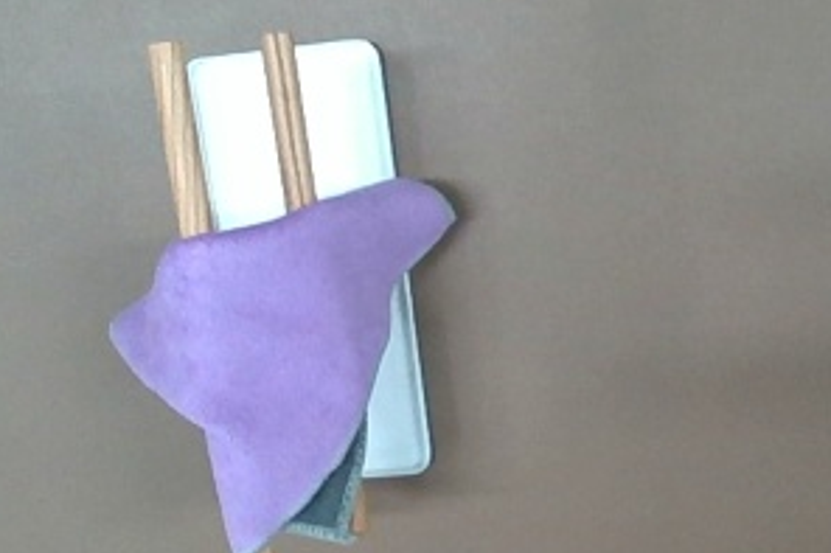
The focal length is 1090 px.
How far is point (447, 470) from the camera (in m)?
0.627
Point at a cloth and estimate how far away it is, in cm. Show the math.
Location: (259, 321)
Edges: (166, 253), (366, 399)
Apparent size = sqrt((366 - 166)**2 + (399 - 253)**2) = 248 px
Real size ~ 11.1 cm
Depth = focal length * real size / apparent size = 1090 * 11.1 / 248 = 48.8 cm
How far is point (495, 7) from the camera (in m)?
0.569
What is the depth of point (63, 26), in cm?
58.5
